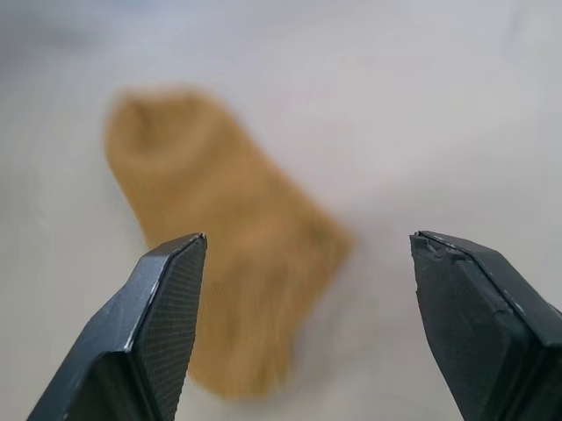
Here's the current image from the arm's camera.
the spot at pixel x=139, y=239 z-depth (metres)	0.174
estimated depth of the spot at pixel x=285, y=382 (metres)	0.130
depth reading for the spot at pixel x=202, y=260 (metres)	0.101
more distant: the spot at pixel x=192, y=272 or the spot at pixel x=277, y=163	spot at pixel x=277, y=163
